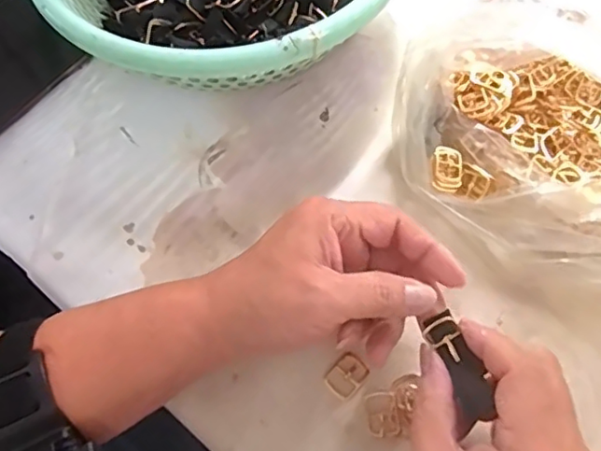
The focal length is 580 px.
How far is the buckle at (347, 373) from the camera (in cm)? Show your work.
Edges: (361, 360), (332, 391)
True span ≈ 2.4 cm
Span in the image = sqrt((361 - 332)^2 + (391 - 360)^2) = 42 px
Depth = focal length * true span / span in the image = 580 * 2.4 / 42 = 33.1 cm
